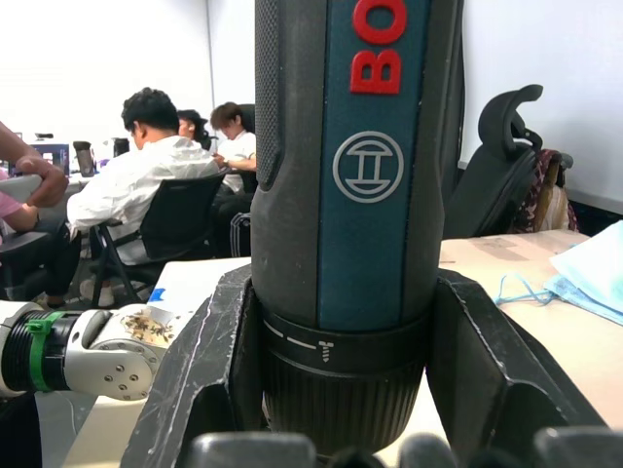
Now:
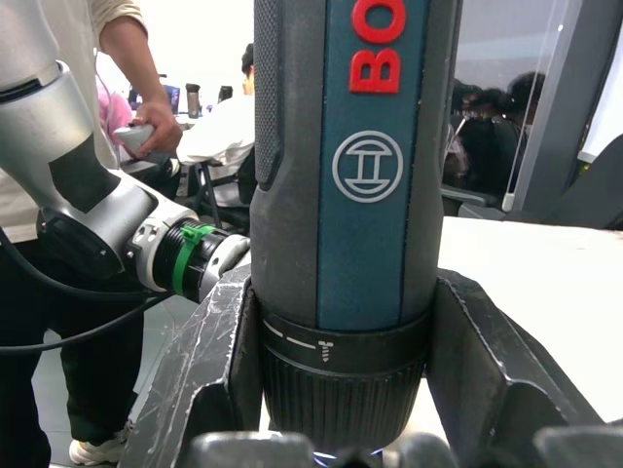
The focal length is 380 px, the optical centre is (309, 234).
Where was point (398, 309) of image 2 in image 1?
on the gripper
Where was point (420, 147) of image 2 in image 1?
on the gripper
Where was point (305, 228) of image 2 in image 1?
moved
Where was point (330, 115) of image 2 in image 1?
moved
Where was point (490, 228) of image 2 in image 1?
hidden
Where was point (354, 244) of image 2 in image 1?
moved
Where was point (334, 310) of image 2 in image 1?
moved
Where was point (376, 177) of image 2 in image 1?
moved
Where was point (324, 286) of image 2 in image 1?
moved
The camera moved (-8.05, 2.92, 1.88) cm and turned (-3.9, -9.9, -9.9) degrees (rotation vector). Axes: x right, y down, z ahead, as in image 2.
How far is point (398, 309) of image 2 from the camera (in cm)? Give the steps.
Match in image 1: it moves with the camera, so can't triangulate
Estimated depth ≈ 7.1 cm
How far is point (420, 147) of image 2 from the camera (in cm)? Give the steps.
Match in image 1: it moves with the camera, so can't triangulate
Estimated depth ≈ 6.3 cm
